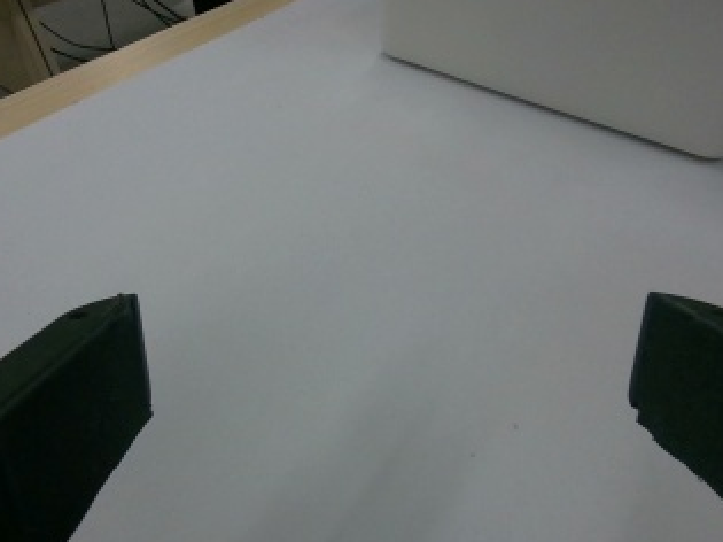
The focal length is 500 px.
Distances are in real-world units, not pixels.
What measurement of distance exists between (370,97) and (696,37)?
199mm

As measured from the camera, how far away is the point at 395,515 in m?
0.172

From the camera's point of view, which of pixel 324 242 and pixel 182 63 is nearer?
pixel 324 242

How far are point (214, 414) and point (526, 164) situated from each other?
23.7cm

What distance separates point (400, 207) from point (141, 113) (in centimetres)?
20.0

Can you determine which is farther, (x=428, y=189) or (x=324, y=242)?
(x=428, y=189)

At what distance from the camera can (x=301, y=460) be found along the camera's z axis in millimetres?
183

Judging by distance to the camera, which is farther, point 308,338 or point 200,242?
point 200,242

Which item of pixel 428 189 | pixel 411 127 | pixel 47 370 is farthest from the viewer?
pixel 411 127

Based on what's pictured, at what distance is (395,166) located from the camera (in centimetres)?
31.1

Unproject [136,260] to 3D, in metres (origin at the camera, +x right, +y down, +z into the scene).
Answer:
(-0.113, -0.005, 0.248)

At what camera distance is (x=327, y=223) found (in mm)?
273

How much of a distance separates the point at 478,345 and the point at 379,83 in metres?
0.241

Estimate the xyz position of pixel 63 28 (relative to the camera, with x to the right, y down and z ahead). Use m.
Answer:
(-1.084, -0.880, 1.772)

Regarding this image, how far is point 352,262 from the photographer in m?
0.254

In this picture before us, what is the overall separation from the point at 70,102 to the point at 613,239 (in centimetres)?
39.7

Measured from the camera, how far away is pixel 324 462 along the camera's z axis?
18.3 cm

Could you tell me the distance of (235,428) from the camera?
0.191 m

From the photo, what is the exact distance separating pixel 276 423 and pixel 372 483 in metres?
0.043

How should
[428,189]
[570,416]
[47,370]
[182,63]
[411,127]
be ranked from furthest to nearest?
1. [182,63]
2. [411,127]
3. [428,189]
4. [570,416]
5. [47,370]

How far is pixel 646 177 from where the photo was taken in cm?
30.8

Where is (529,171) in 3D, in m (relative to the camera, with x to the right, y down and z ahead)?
(0.103, -0.062, 0.311)

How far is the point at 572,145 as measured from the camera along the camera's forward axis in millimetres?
330
